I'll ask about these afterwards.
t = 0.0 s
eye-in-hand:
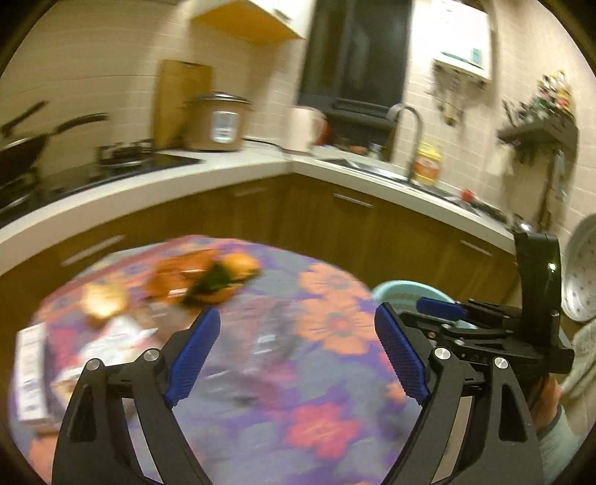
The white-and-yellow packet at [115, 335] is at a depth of 14.7 centimeters.
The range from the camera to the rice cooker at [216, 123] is 72.7 centimeters.
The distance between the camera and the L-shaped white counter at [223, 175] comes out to 56.3 centimeters.
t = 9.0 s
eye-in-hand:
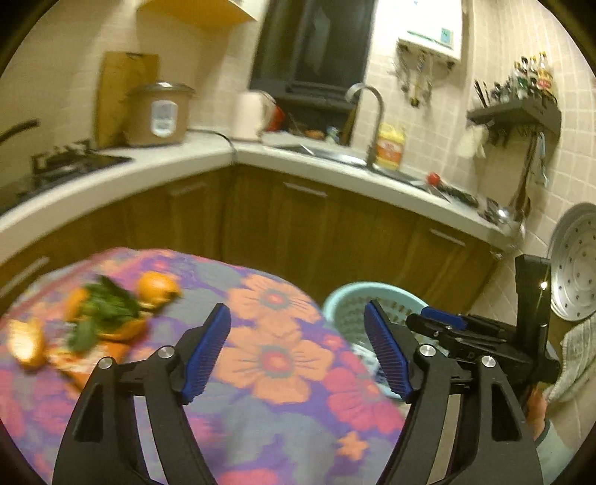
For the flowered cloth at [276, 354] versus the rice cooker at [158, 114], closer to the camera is the flowered cloth.
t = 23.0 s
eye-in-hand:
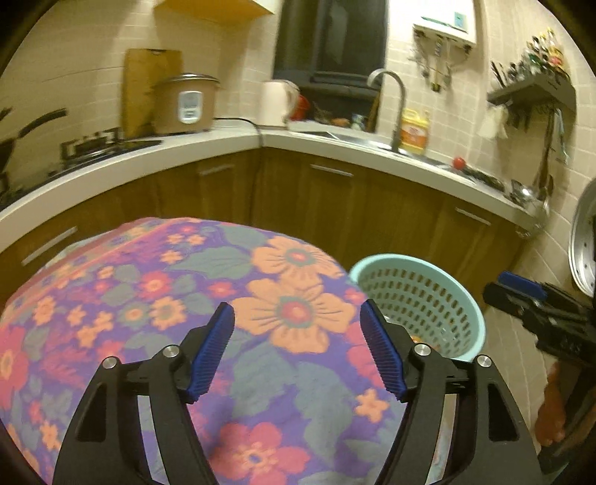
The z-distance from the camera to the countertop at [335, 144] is 67.7 centimeters.
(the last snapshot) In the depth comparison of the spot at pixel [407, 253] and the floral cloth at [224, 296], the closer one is the floral cloth at [224, 296].
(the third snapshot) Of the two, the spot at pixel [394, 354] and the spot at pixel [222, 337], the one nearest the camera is the spot at pixel [394, 354].
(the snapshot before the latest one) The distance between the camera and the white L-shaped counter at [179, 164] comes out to 50.1 centimeters.
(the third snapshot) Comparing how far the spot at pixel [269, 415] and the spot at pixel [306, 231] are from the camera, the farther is the spot at pixel [306, 231].
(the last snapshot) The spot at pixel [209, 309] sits 21.9 centimeters from the camera.
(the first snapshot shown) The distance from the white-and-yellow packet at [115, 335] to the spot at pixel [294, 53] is 160.7 centimeters.
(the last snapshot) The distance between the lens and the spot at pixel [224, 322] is 10.1 centimeters.
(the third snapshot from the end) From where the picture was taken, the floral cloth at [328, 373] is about 22.8 centimeters away.
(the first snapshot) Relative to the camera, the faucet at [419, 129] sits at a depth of 90.4 centimeters.
